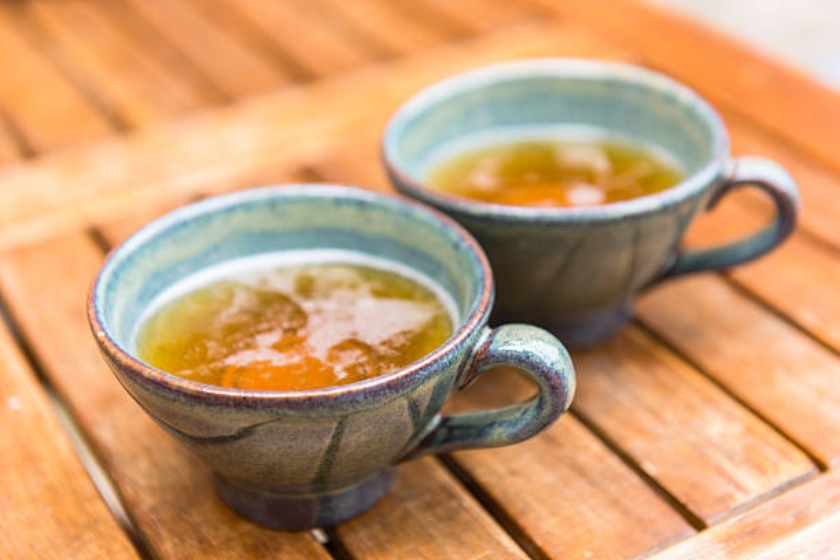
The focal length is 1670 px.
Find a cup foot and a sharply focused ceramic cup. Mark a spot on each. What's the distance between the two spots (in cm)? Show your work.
Cup foot: at (304, 504), depth ≈ 47.2 cm
Sharply focused ceramic cup: at (343, 420), depth ≈ 42.8 cm
Gap across the image ≈ 3.0 cm
Depth gap = 47.2 - 42.8 = 4.4 cm
Total distance = √(gap across the image² + depth gap²) = √(3.0² + 4.4²) = 5.3 cm
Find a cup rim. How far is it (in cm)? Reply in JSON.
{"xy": [284, 397], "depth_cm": 41.9}
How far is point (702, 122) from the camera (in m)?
0.56
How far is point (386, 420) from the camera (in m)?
0.44
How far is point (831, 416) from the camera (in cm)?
51.4
